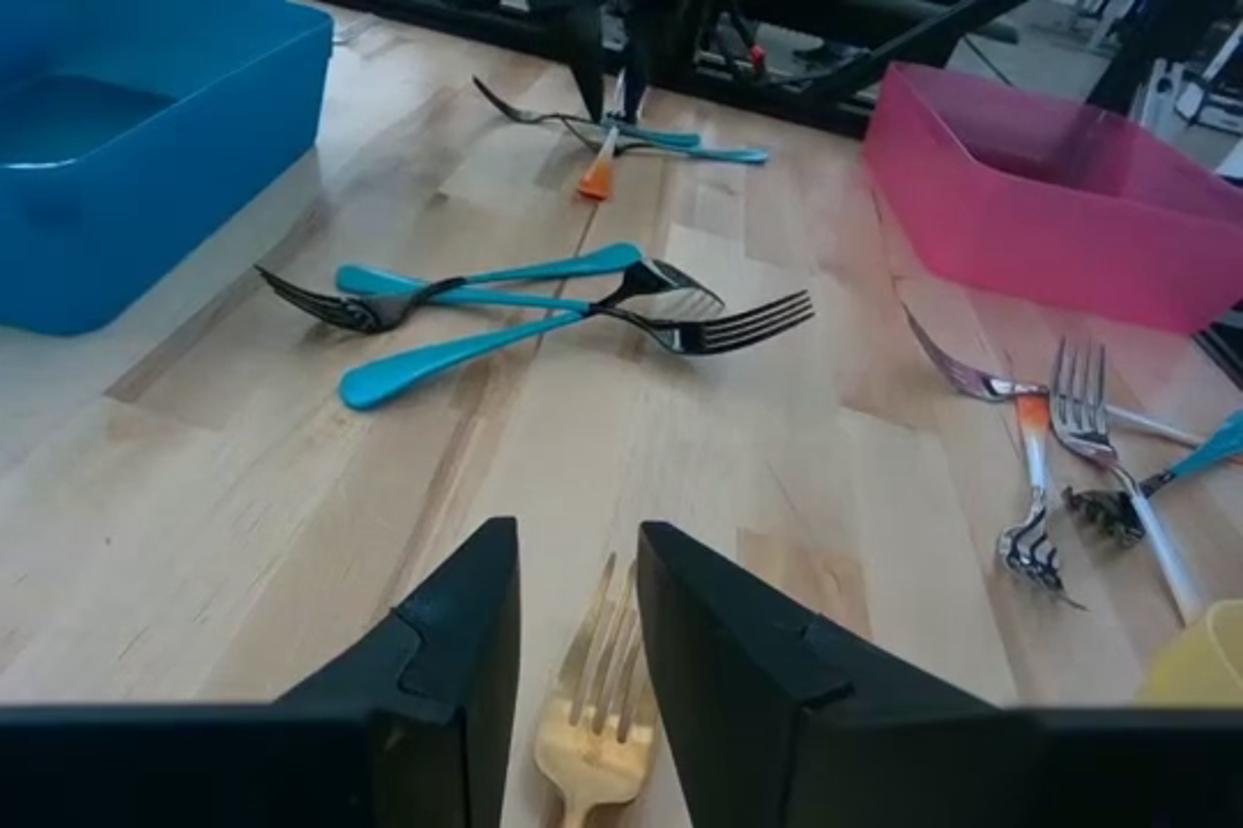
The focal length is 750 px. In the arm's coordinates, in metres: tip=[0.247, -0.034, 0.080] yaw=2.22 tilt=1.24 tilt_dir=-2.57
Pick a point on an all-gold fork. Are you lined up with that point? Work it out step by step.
All-gold fork: pixel (592, 691)
Spot straight below the gripper: (475, 823)
Gap right in the picture ≈ 0.030 m
Gap up in the picture ≈ 0.035 m
Picture right, in the arm's axes = (cos(yaw), sin(yaw)) = (cos(2.22), sin(2.22)) = (-0.605, 0.797)
Picture up, in the arm's axes = (-sin(yaw), cos(yaw)) = (-0.797, -0.605)
Move = gap right × picture right + gap up × picture up = 0.030 × (-0.605, 0.797) + 0.035 × (-0.797, -0.605) = (-0.046, 0.003) m
New position = tip + move = (0.247, -0.034) + (-0.046, 0.003) = (0.201, -0.031) m
Distance to move = √((-0.046)² + 0.003²) = 0.046 m
Lined up (within 0.02 m)? 0.046 ≥ 0.02, so no
